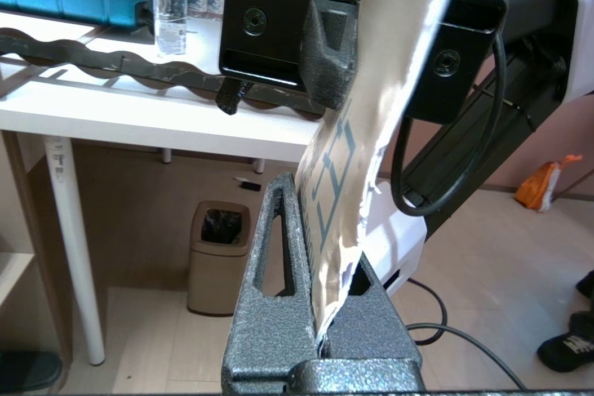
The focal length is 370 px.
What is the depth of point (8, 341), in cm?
81.1
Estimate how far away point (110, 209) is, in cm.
141.9
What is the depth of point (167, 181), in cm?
164.8
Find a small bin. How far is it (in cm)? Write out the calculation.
Pixel: (221, 218)
Edges: (209, 315), (225, 202)
Apparent size = √((225 − 209)² + (315 − 202)²) = 114 px
Physical size ≈ 34.8 cm
Depth = focal length × physical size / apparent size = 370 × 34.8 / 114 = 112.9 cm
